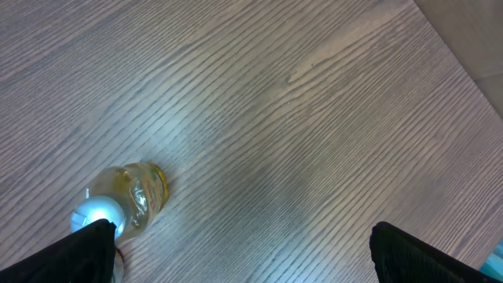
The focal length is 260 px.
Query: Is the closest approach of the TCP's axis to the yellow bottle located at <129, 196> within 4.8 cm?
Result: nope
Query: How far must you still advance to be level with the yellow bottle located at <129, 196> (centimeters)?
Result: approx. 8.0 cm
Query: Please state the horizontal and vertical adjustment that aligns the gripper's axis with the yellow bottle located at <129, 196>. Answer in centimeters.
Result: 8.8 cm to the left, 4.3 cm down
